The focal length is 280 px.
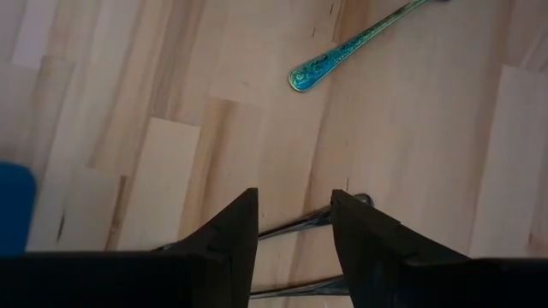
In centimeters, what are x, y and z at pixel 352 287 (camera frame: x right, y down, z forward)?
(2.4, 4.1, 8.6)

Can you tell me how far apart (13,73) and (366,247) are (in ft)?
0.949

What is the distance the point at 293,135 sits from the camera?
0.734 ft

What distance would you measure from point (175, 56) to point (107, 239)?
155mm

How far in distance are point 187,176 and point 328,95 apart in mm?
131

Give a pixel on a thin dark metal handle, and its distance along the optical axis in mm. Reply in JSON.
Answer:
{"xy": [317, 219], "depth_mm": 219}

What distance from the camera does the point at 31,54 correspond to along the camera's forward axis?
0.220 metres

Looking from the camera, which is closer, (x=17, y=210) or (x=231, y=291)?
(x=231, y=291)

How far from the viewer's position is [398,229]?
0.242 feet

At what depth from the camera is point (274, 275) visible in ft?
0.712

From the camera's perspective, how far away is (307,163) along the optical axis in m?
0.223

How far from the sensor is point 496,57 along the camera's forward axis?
23.3 cm

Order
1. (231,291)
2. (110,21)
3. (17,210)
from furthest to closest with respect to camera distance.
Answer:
(110,21), (17,210), (231,291)

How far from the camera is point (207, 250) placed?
6.0cm

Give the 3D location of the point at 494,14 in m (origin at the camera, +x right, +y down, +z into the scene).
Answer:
(0.187, -0.121, 0.235)

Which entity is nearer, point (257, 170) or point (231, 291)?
point (231, 291)

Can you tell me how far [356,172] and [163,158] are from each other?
0.155 meters

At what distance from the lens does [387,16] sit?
231 millimetres
